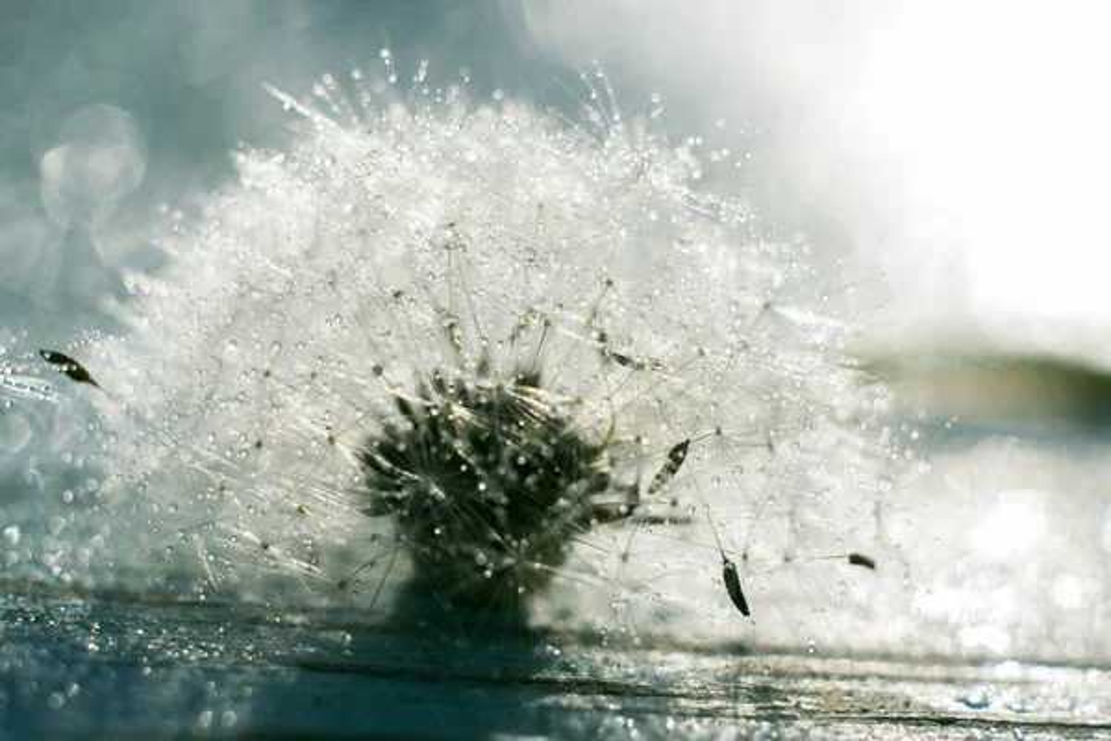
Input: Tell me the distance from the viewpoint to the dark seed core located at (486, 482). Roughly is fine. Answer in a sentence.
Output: In this image, the depth of the dark seed core located at (486, 482) is roughly 8 cm.
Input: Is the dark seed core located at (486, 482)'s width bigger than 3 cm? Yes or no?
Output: No.
